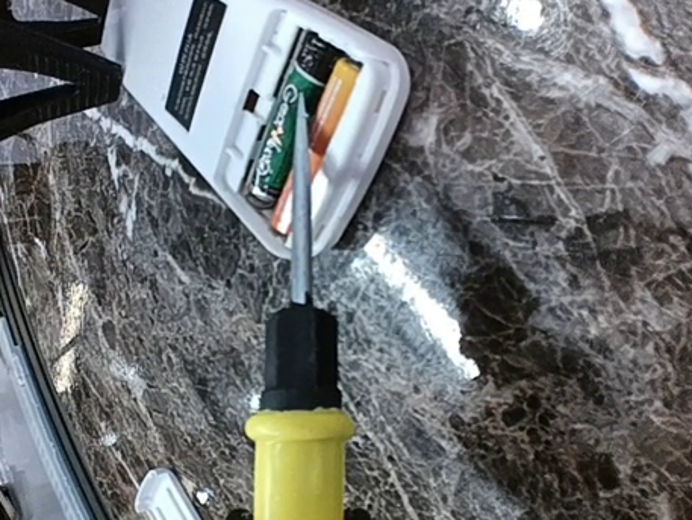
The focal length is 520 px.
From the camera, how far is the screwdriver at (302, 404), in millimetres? 83
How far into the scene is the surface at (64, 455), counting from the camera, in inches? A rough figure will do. 13
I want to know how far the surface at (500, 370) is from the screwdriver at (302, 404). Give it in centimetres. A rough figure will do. 4
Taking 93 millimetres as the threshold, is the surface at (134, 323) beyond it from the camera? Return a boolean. True
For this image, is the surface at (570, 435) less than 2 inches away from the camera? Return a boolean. False
